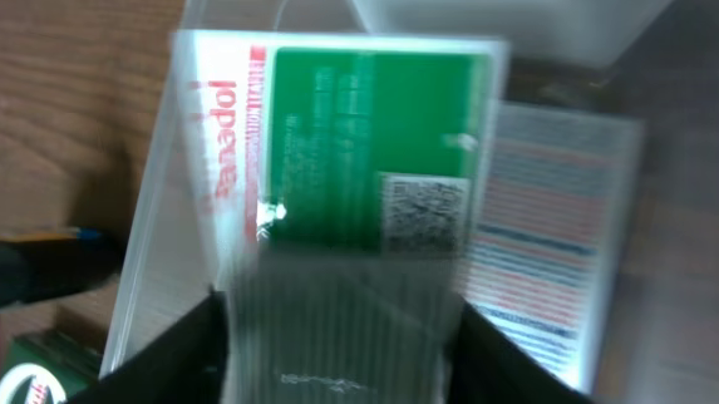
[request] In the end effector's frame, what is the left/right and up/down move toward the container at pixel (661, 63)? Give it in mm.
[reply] Right: 122 millimeters and up: 47 millimeters.
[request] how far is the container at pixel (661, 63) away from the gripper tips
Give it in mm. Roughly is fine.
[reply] 155 millimeters.
